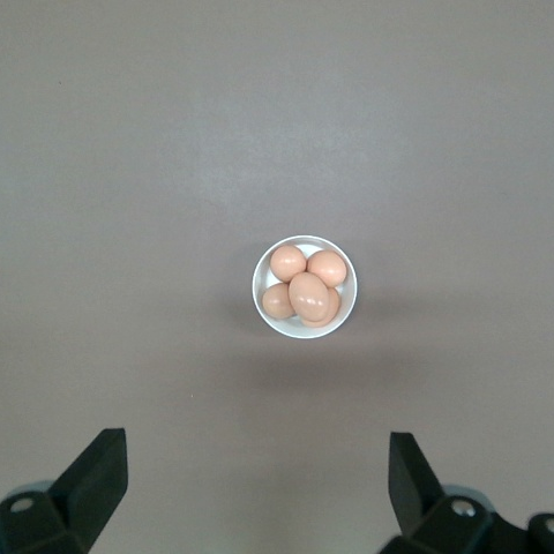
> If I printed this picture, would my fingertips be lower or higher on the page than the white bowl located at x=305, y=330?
Lower.
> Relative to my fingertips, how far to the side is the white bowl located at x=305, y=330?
Right: 3.0 centimetres.
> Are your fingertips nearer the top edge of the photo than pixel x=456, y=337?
No.
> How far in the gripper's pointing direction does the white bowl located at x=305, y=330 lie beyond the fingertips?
35.9 centimetres.
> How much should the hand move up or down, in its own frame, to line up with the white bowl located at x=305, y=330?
Down: 4.3 centimetres.
